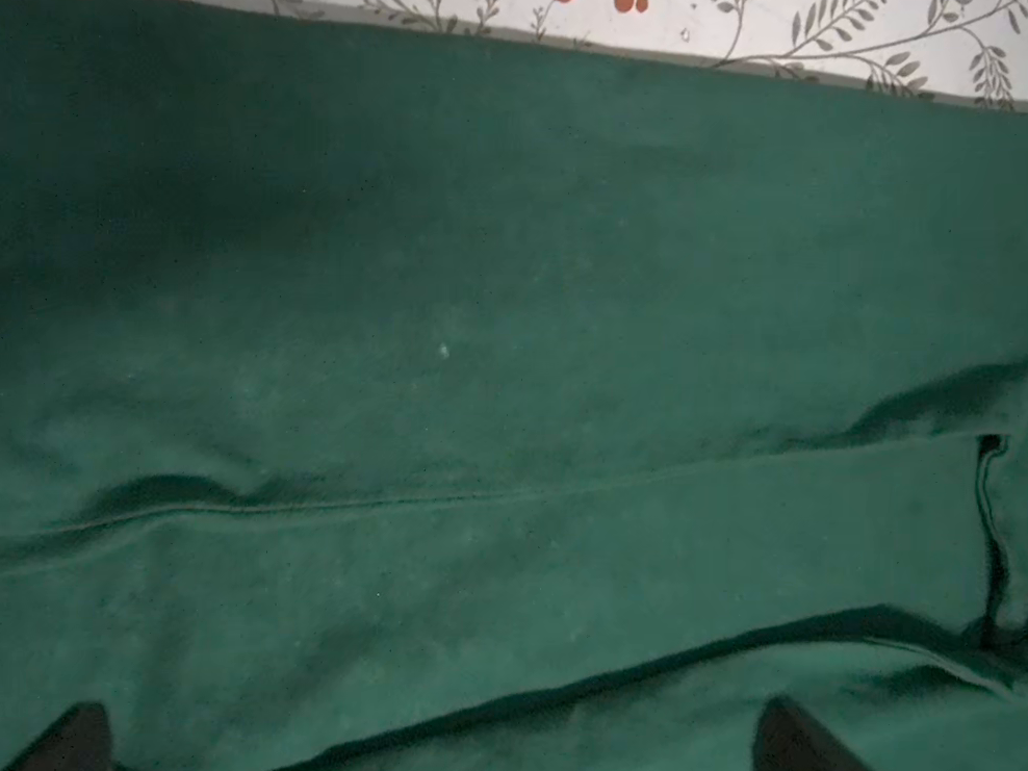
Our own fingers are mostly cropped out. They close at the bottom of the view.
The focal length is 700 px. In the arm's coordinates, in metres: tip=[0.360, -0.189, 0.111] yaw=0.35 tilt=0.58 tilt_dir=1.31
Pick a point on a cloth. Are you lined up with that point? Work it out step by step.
Cloth: pixel (195, 405)
Where the gripper would land: (295, 557)
Error right in the picture ~ -0.025 m
Error up in the picture ~ 0.038 m
Picture right, in the arm's axes = (cos(yaw), sin(yaw)) = (cos(0.35), sin(0.35)) = (0.939, 0.343)
Picture up, in the arm's axes = (-sin(yaw), cos(yaw)) = (-0.343, 0.939)
Move = error right * picture right + error up * picture up = -0.025 * (0.939, 0.343) + 0.038 * (-0.343, 0.939) = (-0.037, 0.027) m
Goal = tip + move = (0.360, -0.189) + (-0.037, 0.027) = (0.323, -0.162) m
Length of the move = sqrt((-0.037)**2 + 0.027**2) = 0.046 m
Lined up (within 0.02 m)? 0.046 >= 0.02, so no
